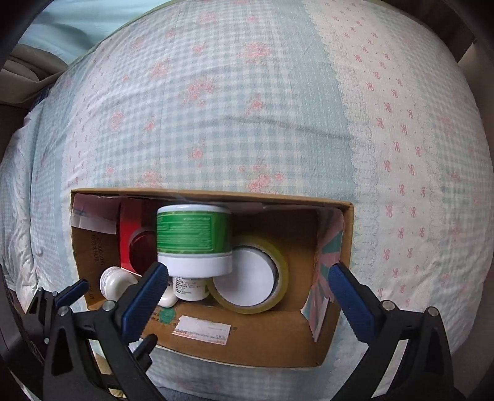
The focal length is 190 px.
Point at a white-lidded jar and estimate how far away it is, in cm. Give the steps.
Pixel: (193, 234)
Opposite edges: (193, 203), (195, 278)
Size in pixels = sqrt((195 - 193)^2 + (278 - 203)^2) = 75 px
Real size: about 6.0 cm
Distance = focal length * real size / size in pixels = 190 * 6.0 / 75 = 15.2 cm
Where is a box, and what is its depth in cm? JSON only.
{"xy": [275, 337], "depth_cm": 17.9}
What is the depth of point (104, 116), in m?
0.26
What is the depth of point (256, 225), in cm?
22.7
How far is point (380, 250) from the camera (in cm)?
21.0
